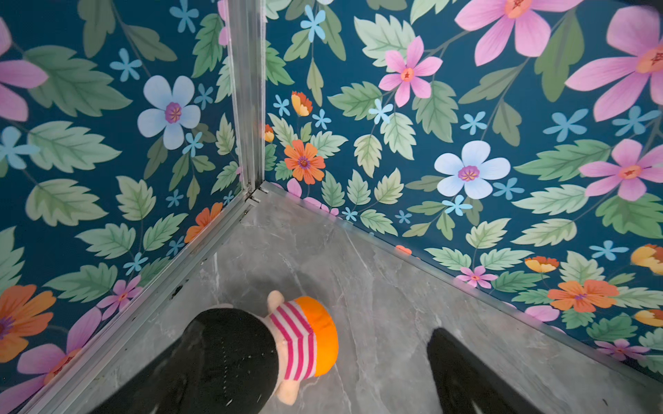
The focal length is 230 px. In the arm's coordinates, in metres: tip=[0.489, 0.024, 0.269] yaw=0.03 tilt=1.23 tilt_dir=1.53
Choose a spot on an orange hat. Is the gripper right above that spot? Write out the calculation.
Orange hat: pixel (304, 336)
Going straight down, the gripper lands at: (278, 403)
Gap right in the picture ≈ 0.019 m
Gap up in the picture ≈ 0.051 m
Picture right, in the arm's axes = (cos(yaw), sin(yaw)) = (cos(0.03), sin(0.03)) = (1.000, 0.030)
Picture up, in the arm's axes = (-sin(yaw), cos(yaw)) = (-0.030, 1.000)
Move = gap right × picture right + gap up × picture up = 0.019 × (1.000, 0.030) + 0.051 × (-0.030, 1.000) = (0.017, 0.052) m
Goal = tip + move = (0.489, 0.024) + (0.017, 0.052) = (0.506, 0.076) m
Length of the move = √(0.017² + 0.052²) = 0.055 m
Lined up (within 0.02 m)? 0.055 ≥ 0.02, so no
